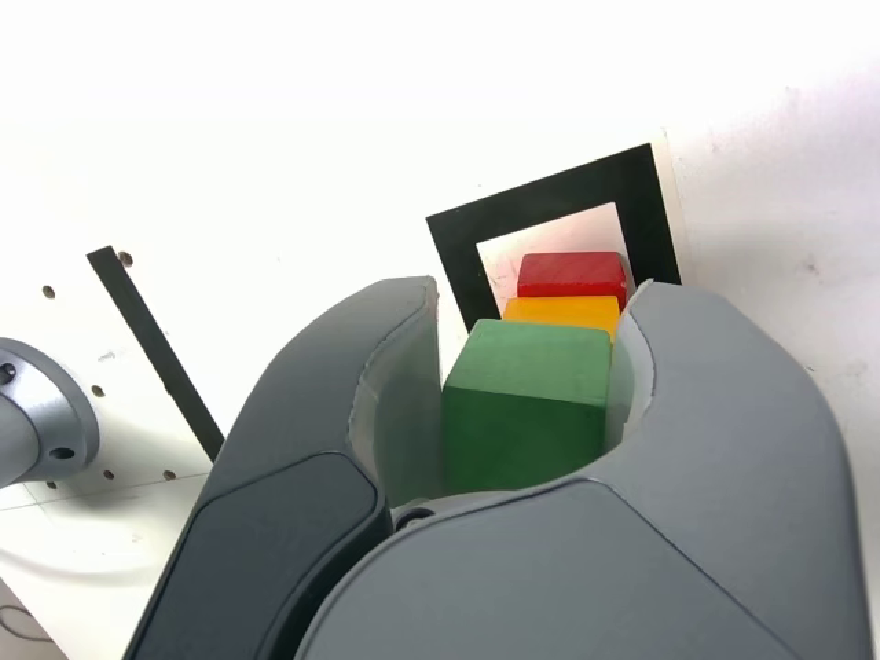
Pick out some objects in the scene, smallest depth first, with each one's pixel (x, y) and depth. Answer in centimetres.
- yellow block: [602, 312], 18.4 cm
- red block: [576, 272], 21.0 cm

